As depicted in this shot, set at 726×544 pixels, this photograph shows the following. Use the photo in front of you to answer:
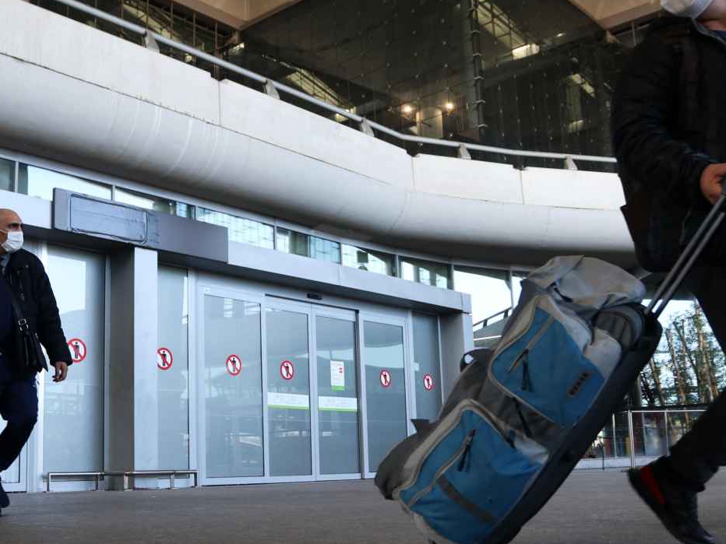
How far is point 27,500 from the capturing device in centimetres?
817

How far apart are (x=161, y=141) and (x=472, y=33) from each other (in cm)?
1081

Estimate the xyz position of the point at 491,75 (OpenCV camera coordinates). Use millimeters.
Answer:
(2821, -4335, 20910)

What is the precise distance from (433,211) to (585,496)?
1063 centimetres

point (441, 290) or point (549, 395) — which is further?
point (441, 290)

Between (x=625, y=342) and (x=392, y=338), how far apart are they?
46.3 ft

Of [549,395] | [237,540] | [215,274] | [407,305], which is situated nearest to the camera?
[549,395]

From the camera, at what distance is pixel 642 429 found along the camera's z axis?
1727cm

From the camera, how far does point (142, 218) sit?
11933 mm

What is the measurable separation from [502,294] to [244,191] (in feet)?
25.3

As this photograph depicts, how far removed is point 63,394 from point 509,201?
382 inches

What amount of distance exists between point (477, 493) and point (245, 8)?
73.3 ft

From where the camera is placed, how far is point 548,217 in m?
18.2

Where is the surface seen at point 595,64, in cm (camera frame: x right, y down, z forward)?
(613, -548, 2534)

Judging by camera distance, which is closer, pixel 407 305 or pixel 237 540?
pixel 237 540

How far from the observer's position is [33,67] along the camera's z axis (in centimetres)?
1061

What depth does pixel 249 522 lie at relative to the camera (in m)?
4.57

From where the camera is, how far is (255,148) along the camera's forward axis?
43.1ft

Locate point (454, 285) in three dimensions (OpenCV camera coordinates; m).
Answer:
(1.78, 0.27, 18.41)

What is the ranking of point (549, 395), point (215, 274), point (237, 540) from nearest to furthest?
1. point (549, 395)
2. point (237, 540)
3. point (215, 274)

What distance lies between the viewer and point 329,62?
861 inches

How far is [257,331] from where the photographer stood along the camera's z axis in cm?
1378

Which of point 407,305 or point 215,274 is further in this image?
point 407,305
